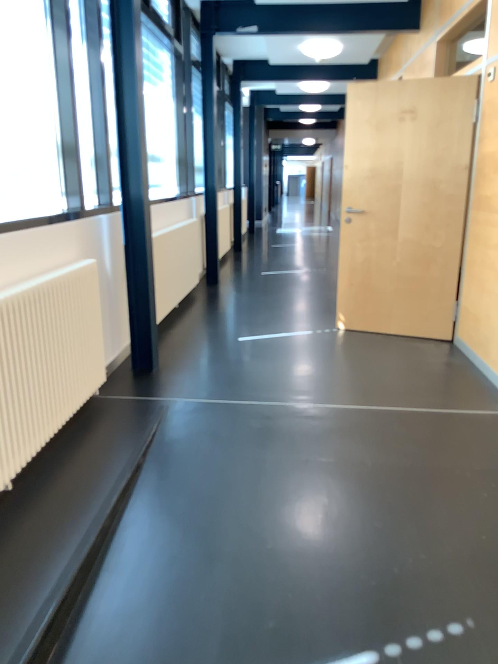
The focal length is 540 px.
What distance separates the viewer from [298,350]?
421cm

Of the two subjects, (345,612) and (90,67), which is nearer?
(345,612)

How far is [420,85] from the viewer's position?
4141 mm

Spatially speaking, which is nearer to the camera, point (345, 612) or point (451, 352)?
point (345, 612)

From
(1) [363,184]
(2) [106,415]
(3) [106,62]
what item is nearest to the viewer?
(2) [106,415]

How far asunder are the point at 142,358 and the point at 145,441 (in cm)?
98

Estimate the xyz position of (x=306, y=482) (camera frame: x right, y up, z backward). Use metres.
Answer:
(0.27, -0.73, -2.50)

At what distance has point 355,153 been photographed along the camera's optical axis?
4.43m

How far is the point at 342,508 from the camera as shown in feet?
7.64

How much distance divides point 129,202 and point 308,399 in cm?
172

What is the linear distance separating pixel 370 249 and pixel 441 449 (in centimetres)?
223

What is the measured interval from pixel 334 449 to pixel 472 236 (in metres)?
2.22

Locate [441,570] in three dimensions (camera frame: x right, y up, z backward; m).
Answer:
(0.71, -0.91, -2.00)

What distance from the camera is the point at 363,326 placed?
4758mm

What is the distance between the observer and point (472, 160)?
4.08 m

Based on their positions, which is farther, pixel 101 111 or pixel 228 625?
pixel 101 111

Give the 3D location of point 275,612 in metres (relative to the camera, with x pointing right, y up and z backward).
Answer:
(0.09, -0.97, -1.83)

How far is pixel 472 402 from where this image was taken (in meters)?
3.26

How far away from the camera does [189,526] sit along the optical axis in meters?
2.22

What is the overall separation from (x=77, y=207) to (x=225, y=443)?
1770 mm

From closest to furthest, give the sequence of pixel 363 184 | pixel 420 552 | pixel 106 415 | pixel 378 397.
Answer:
pixel 420 552, pixel 106 415, pixel 378 397, pixel 363 184

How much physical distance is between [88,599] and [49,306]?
1.26 m

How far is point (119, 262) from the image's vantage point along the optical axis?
3701mm
